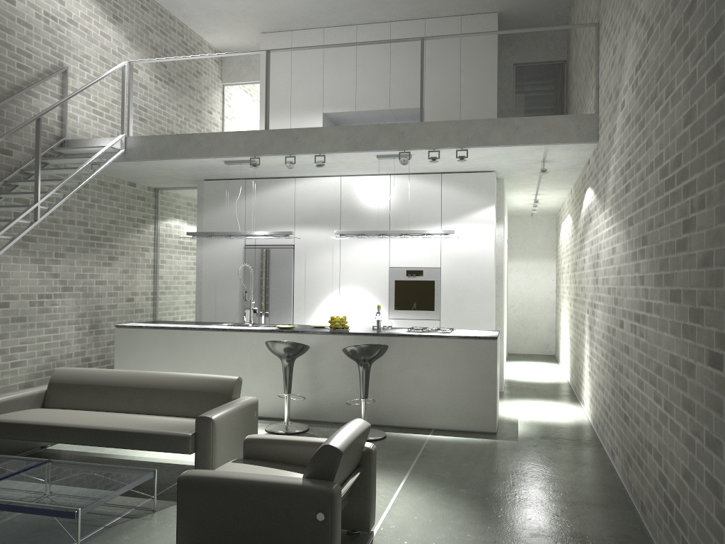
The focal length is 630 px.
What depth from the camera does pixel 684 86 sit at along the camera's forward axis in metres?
3.16

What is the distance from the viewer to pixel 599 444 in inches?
235

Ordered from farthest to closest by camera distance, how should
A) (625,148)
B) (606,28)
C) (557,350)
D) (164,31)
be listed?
(557,350)
(164,31)
(606,28)
(625,148)

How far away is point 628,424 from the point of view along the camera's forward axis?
467 cm

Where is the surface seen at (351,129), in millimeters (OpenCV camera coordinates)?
(-125, -1618, 7154)

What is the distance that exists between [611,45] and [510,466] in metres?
3.83

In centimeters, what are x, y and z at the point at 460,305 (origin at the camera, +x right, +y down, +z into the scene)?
(130, 45, 831)

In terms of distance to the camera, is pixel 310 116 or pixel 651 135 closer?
pixel 651 135

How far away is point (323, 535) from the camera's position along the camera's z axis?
297cm

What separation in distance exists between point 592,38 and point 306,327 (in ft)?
15.2

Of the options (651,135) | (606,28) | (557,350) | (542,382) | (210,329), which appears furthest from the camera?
(557,350)

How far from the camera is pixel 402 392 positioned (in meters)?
6.56

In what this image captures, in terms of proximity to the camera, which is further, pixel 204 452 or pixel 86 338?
pixel 86 338

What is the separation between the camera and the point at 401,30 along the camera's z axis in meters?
10.7

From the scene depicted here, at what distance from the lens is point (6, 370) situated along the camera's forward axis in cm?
721

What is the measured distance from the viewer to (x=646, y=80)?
4097 millimetres

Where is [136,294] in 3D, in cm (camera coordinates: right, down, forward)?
(-348, 34, 967)

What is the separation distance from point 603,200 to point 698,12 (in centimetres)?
331

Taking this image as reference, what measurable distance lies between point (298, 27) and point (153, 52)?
259 cm

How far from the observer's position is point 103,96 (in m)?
8.85

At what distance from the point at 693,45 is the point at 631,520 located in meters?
2.89

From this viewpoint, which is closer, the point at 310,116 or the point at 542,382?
the point at 542,382

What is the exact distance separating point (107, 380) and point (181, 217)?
4.94 m
